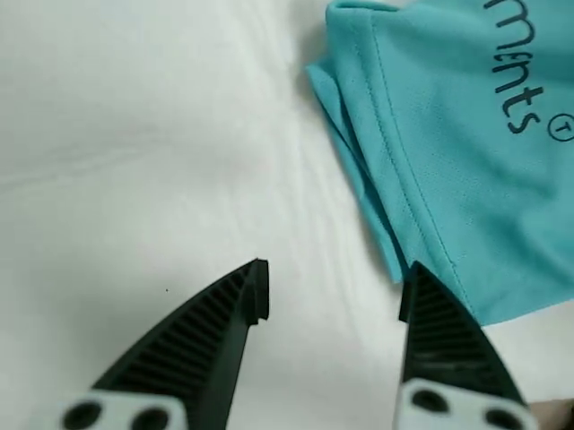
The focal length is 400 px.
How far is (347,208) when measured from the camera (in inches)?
7.65

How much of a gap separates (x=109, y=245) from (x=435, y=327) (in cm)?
16.8

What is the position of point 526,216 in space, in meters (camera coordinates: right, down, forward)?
(0.110, 0.000, 0.188)

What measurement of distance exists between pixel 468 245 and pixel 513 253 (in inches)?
0.82

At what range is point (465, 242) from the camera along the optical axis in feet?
0.637

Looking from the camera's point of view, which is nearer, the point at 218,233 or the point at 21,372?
the point at 218,233

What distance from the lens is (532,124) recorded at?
17.6cm

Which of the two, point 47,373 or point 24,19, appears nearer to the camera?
point 24,19

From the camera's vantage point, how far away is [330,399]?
0.241m

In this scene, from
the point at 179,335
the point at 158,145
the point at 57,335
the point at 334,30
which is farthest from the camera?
the point at 57,335

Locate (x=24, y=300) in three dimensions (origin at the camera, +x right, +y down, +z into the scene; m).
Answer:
(-0.143, 0.046, 0.222)

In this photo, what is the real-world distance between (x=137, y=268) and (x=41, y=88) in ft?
0.310

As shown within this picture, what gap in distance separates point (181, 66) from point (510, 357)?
228 mm

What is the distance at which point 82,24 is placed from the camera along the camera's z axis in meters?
0.167

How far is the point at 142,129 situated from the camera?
18.3 cm

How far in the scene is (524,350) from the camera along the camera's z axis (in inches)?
8.85

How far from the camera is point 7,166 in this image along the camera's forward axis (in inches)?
7.57

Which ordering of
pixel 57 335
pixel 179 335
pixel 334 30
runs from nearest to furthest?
1. pixel 179 335
2. pixel 334 30
3. pixel 57 335

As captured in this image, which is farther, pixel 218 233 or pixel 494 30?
pixel 218 233

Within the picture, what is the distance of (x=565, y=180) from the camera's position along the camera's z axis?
18.3cm

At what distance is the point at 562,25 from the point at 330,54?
0.091 m

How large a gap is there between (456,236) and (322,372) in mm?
108

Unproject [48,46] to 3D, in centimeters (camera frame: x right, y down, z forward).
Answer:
(-10.0, -7.2, 17.1)
